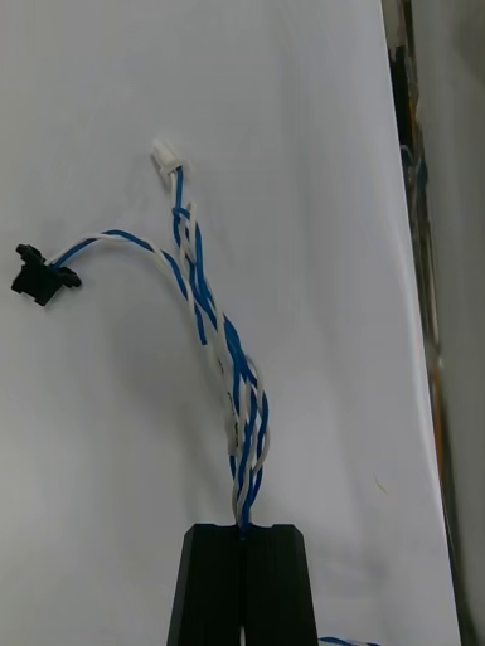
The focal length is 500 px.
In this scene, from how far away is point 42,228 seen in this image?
11.4 centimetres

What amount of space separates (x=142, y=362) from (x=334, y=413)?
5.1cm

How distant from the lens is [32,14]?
100mm

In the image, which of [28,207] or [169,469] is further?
[169,469]

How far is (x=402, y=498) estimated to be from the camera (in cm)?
14.1

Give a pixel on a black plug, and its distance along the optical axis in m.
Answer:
[33,271], 0.115 m

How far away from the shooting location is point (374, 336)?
12.6 centimetres

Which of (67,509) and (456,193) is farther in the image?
(67,509)

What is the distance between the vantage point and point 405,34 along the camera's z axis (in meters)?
0.101

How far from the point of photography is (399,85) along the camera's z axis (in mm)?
105

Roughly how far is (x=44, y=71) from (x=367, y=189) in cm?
7.5

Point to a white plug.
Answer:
(166, 158)

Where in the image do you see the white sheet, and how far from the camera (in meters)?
[106, 48], 0.102 meters

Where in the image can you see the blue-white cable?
(224, 362)

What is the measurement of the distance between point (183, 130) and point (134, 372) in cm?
6.0

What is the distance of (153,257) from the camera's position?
117mm

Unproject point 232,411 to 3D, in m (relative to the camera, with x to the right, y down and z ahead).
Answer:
(-0.003, 0.023, 0.130)

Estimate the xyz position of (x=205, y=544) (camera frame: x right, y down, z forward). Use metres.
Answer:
(-0.007, 0.044, 0.100)

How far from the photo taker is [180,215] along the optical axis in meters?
0.114

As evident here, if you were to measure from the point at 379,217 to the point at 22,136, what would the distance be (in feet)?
0.272
